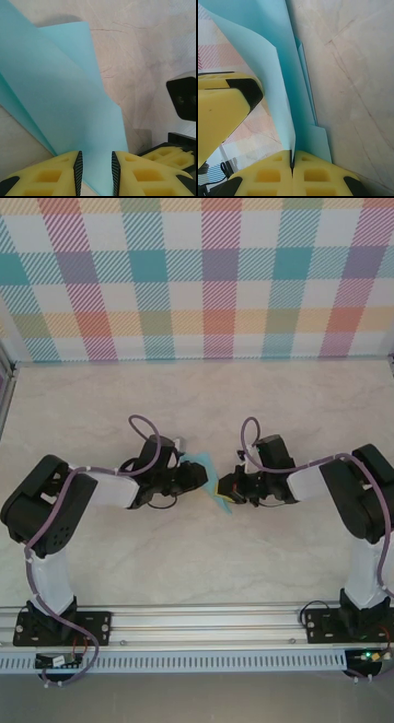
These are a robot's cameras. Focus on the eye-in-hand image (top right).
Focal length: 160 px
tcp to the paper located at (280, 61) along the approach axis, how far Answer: 0.8 inches
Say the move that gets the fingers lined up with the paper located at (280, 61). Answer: 0.3 inches left, 2.1 inches up
